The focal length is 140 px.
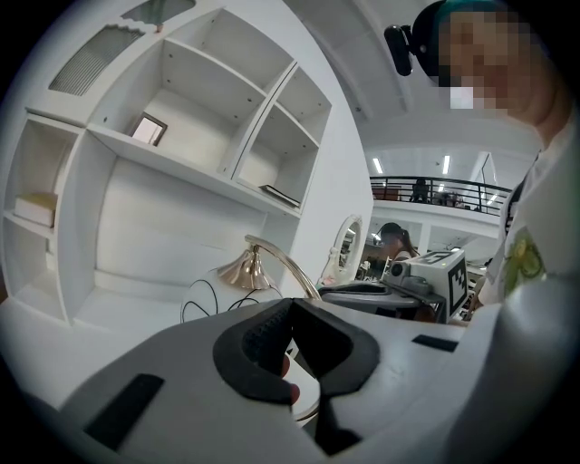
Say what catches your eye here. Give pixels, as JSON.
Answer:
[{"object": "stem", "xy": [294, 272]}]

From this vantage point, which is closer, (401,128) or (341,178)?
(341,178)

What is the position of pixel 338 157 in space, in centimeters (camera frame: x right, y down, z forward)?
(42.1, -65.7, 109.3)

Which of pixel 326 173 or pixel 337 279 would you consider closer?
pixel 326 173

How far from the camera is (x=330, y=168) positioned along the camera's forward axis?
1027 millimetres

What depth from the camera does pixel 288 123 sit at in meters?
0.439

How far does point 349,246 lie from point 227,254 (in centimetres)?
147.0

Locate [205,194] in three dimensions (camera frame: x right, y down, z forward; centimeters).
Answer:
(-34.4, -14.8, 48.8)

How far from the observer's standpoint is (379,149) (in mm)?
3980

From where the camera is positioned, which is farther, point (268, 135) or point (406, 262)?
point (268, 135)

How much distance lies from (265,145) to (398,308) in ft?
2.464

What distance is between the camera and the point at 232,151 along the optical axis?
1.215 feet

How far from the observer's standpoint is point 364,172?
1.565 meters

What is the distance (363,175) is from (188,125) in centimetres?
180.3

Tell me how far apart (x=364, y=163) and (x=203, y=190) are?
183.5 centimetres

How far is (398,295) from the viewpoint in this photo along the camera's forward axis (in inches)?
4.42

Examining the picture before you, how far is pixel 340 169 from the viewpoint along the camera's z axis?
1135 millimetres

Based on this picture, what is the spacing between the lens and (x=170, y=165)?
0.272 meters
